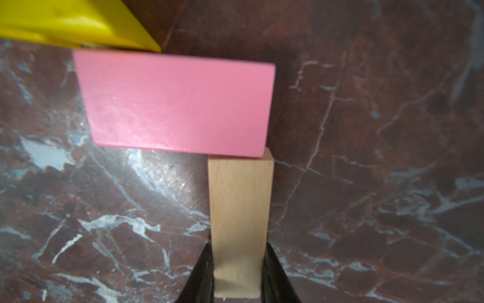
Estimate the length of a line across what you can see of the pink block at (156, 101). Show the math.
True span ≈ 6.0 cm
Edges: (82, 96), (269, 110)
Span in pixels = sqrt((269 - 82)^2 + (110 - 96)^2) = 188 px
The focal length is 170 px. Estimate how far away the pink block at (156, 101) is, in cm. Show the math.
Depth = focal length * true span / span in pixels = 170 * 6.0 / 188 = 5.4 cm
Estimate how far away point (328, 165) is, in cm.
7.9
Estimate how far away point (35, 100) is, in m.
0.07
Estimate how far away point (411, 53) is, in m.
0.06
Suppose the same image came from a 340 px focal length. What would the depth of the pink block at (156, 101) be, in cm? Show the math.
Depth = focal length * true span / span in pixels = 340 * 6.0 / 188 = 10.9 cm
